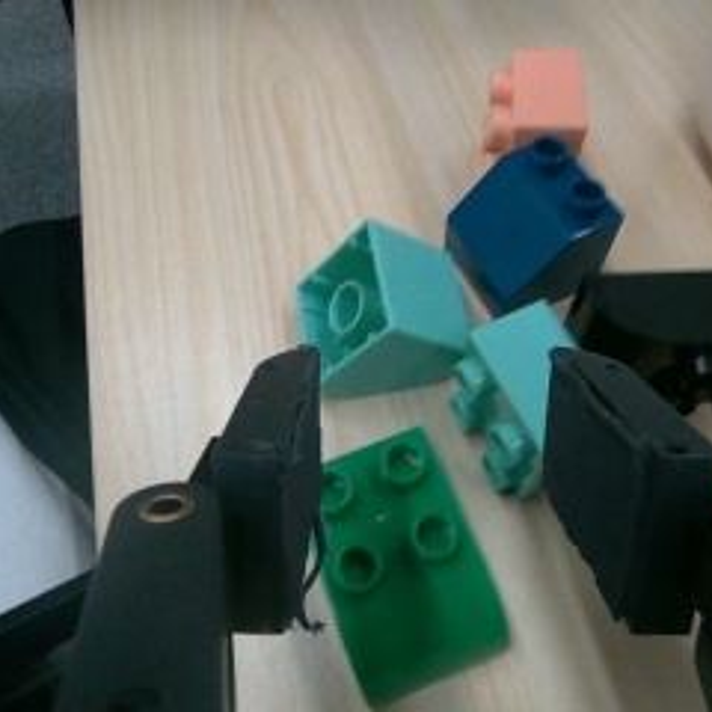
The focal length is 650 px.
How broad is the small teal brick at pixel [387, 324], in inches?
1.6
Work out how far the small teal brick at pixel [387, 324] is from the camera's viewpoint. In inches, please.
6.0
